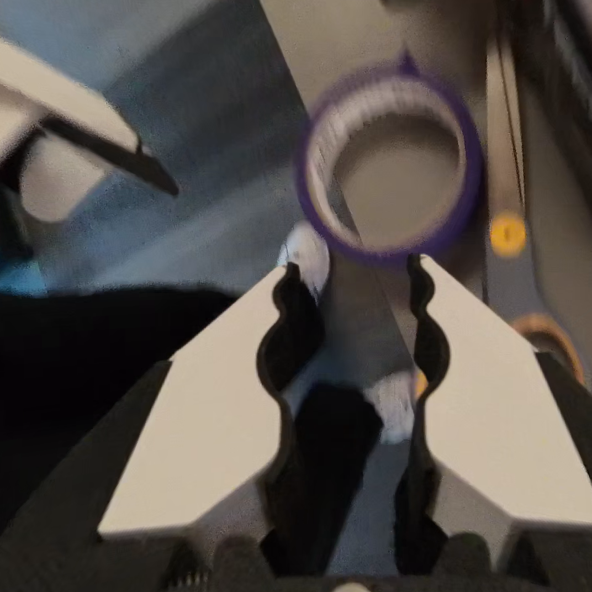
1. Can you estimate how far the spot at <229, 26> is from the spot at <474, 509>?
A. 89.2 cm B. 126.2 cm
B. 126.2 cm
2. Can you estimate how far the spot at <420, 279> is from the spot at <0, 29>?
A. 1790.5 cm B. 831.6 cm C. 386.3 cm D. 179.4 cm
D. 179.4 cm
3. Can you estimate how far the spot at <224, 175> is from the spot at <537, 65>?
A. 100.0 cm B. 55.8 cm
A. 100.0 cm
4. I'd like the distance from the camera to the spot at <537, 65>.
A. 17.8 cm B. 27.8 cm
A. 17.8 cm
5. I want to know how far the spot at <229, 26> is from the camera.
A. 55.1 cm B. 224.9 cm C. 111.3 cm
C. 111.3 cm
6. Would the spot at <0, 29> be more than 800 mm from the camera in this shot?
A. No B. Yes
B. Yes
